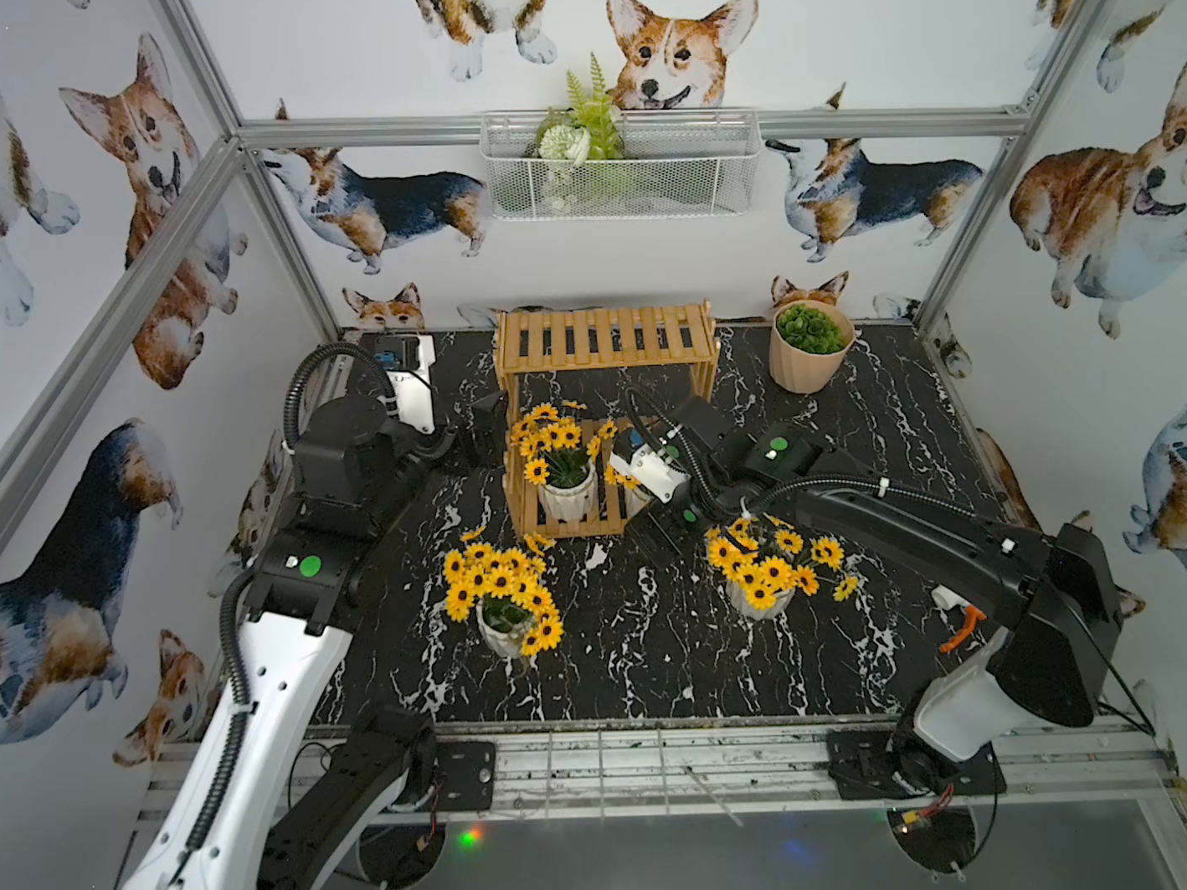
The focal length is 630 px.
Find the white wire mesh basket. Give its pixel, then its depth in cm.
(694, 162), 86.0 cm
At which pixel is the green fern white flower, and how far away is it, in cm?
(588, 129), 83.5 cm
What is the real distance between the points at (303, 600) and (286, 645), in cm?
3.0
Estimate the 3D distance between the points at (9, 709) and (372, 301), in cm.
80.3
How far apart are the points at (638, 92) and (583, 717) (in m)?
0.87
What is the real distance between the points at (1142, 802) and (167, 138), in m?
1.45
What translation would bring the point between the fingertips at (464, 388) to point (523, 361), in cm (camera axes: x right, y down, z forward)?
4.7, -3.4, 13.8
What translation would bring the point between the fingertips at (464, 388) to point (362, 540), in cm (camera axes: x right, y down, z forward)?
-4.1, 12.0, -18.1
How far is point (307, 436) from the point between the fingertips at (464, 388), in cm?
22.6
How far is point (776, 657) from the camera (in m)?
0.85
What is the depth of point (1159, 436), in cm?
77.2
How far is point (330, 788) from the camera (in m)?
0.56
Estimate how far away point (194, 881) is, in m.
0.37
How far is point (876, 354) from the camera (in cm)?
120.2
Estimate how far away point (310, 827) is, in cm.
51.3
